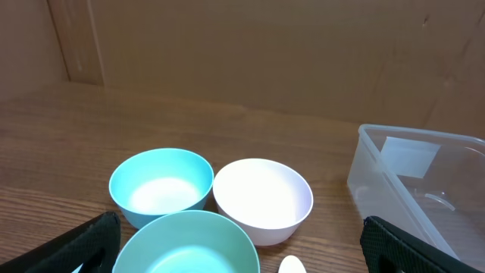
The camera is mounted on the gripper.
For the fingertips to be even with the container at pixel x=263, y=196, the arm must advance 7.9 inches.
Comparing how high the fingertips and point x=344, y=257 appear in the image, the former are higher.
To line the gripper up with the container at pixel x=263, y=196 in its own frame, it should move 1.1 inches to the right and 6.0 inches down.
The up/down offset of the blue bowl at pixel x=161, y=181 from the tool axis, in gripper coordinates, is 5.4 inches down.
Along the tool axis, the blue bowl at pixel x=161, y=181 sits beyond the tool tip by 8.4 inches.
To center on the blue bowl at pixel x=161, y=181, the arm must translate left.
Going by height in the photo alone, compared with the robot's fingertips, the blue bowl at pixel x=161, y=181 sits higher.
